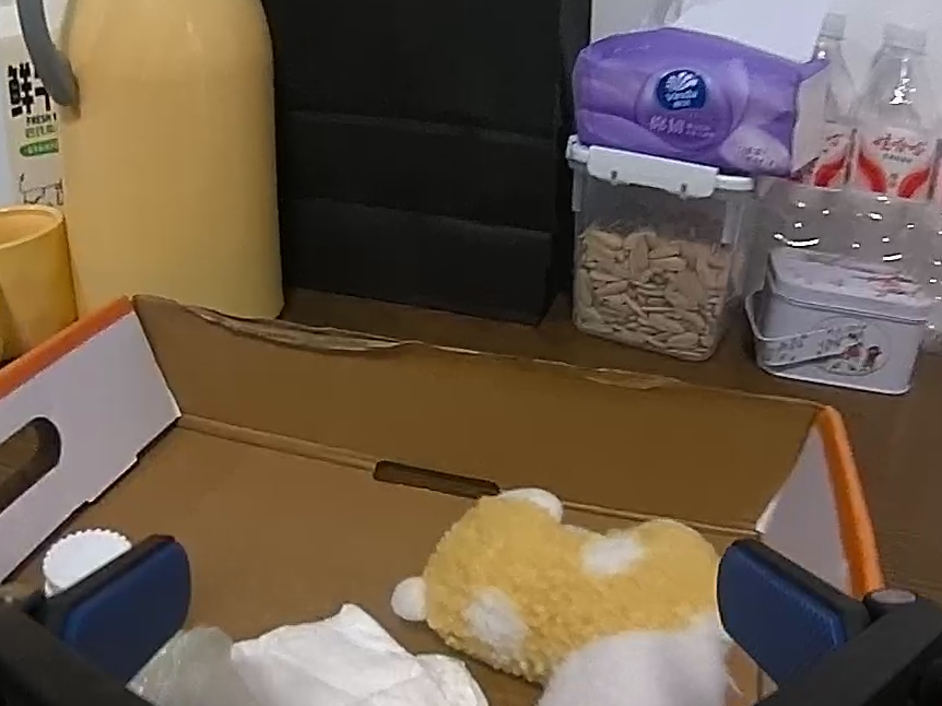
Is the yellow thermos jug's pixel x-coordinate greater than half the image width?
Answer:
no
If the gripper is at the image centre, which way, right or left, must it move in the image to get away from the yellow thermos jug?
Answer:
right
